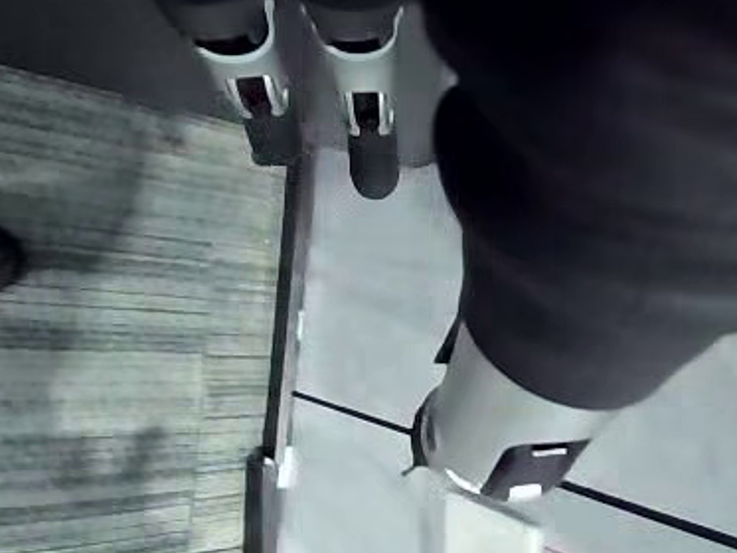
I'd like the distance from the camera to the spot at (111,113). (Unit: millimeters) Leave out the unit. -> 602
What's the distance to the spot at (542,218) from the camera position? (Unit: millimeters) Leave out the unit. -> 66
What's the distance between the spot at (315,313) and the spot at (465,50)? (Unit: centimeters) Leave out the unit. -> 59.9
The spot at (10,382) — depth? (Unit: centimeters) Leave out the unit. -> 57.2
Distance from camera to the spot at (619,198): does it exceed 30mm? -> yep
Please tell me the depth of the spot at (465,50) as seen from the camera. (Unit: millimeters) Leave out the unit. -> 64
